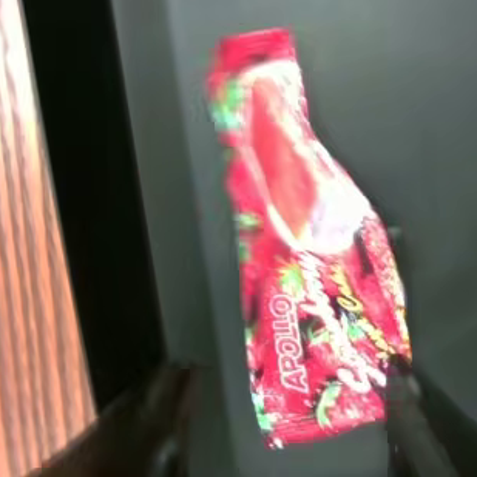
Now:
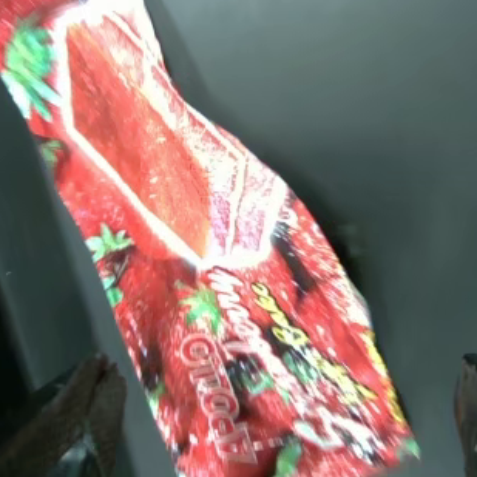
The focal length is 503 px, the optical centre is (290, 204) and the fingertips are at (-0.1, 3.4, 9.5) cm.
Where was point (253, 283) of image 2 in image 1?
[332, 263]
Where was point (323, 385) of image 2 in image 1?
[365, 343]
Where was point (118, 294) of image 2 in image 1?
[245, 254]
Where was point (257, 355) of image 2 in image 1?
[321, 317]
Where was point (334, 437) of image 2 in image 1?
[365, 383]
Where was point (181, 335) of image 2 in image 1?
[273, 293]
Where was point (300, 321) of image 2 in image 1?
[359, 294]
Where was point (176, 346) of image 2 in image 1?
[268, 300]
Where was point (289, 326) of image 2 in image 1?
[351, 296]
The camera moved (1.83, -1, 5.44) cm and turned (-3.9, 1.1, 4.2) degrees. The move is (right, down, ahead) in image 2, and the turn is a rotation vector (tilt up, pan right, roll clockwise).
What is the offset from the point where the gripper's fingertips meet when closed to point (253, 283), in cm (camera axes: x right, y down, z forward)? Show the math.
Match in image 1: (332, 263)
Lens distortion: small
With the camera's turn undone = (332, 263) rotated by (3.9, -1.1, -4.2) degrees = (325, 226)
Parallax in x = 325 − 253 = 72 px
Pixels from centre = 325 − 290 = 35 px
Depth = (focal length × move right − pixels from centre × move ahead) ÷ parallax = (503 × 1.83 − 35 × 5.44) ÷ 72 = (920.49 − 190.4) ÷ 72 = 730.09 ÷ 72 = 10.1 cm
Right of the camera = (x − centre x) × depth ÷ focal length = (253 − 290) × 10.1 ÷ 503 = -0.7 cm
Down from the camera = (y − centre y) × depth ÷ focal length = (283 − 204) × 10.1 ÷ 503 = 1.6 cm
From the fingertips = (right, down, depth) − fingertips = (-0.7, 1.6, 10.1) − (-0.1, 3.4, 9.5) = (-0.6, -1.8, 0.6) cm
Between the fingers? maybe
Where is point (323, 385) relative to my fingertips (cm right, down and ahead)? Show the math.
Match in image 1: (365, 343)
Lens distortion: small
With the camera's turn undone = (365, 343) rotated by (3.9, -1.1, -4.2) degrees = (363, 301)
Parallax in y = 301 − 385 = -84 px
Pixels from centre = 301 − 204 = 97 px
Depth = (focal length × move down − pixels from centre × move ahead) ÷ parallax = (503 × (-1) − 97 × 5.44) ÷ (-84) = (-503 − 527.68) ÷ (-84) = -1030.68 ÷ (-84) = 12.3 cm
Right of the camera = (x − centre x) × depth ÷ focal length = (323 − 290) × 12.3 ÷ 503 = 0.8 cm
Down from the camera = (y − centre y) × depth ÷ focal length = (385 − 204) × 12.3 ÷ 503 = 4.4 cm
From the fingertips = (right, down, depth) − fingertips = (0.8, 4.4, 12.3) − (-0.1, 3.4, 9.5) = (0.9, 1.0, 2.8) cm
Between the fingers? no
